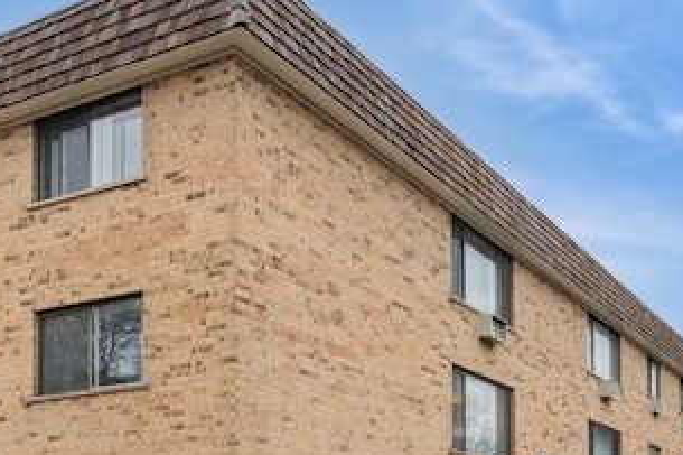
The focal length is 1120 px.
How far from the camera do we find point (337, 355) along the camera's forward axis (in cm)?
1452

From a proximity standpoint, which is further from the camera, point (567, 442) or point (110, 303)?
point (567, 442)

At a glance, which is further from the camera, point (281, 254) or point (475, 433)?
point (475, 433)

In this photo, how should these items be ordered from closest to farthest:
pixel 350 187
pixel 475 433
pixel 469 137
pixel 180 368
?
1. pixel 180 368
2. pixel 350 187
3. pixel 475 433
4. pixel 469 137

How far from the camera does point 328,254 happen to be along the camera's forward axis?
47.9 feet

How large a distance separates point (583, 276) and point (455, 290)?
6119 mm

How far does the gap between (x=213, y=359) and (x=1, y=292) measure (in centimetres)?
384

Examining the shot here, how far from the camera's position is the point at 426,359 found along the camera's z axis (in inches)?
664

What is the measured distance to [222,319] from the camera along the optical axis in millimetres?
12635

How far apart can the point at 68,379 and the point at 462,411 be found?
687cm

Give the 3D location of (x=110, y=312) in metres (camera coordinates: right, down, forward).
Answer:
(-2.86, 1.05, 13.83)

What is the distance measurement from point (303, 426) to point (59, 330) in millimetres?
3434

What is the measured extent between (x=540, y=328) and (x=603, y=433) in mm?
5474

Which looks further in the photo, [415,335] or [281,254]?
[415,335]

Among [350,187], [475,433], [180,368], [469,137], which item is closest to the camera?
[180,368]

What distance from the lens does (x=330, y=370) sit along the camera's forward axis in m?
14.3

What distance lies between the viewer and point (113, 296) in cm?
1371

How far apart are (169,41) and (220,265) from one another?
2616 mm

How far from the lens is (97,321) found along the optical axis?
45.7ft

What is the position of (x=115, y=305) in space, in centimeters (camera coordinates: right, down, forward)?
(-280, 97, 1381)

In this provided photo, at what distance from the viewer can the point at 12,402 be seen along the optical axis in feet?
47.3

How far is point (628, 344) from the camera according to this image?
93.5 ft

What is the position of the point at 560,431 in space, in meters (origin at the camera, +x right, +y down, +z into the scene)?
(4.46, 4.14, 22.60)
